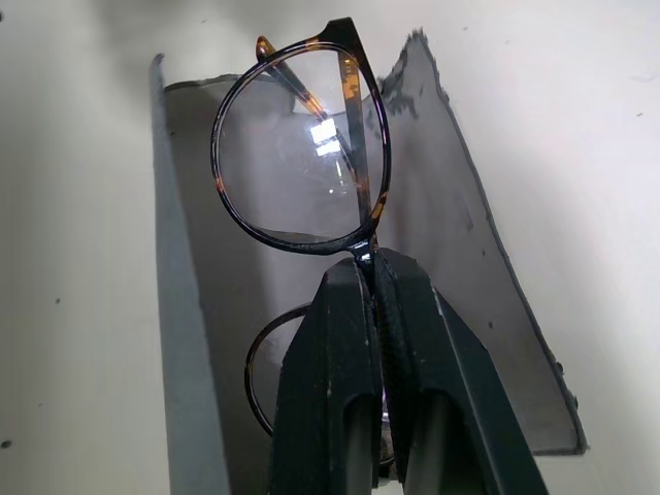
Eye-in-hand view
Check: pixel (372, 244) nearer than 0.24 metres to camera? Write 1 for yes and 0 for no.
=> 1
Can you estimate how far pixel (388, 257) is from pixel (414, 317)? Roughly is fine.
=> approximately 0.02 metres
Of pixel (367, 76) and pixel (388, 257), which lies nearer to the camera?
=> pixel (388, 257)
What's the distance from my viewpoint to pixel (530, 209)? Roughly is fine.
=> approximately 0.18 metres
Pixel (372, 244) and pixel (530, 209): distance? Roughly is fine.
=> approximately 0.11 metres
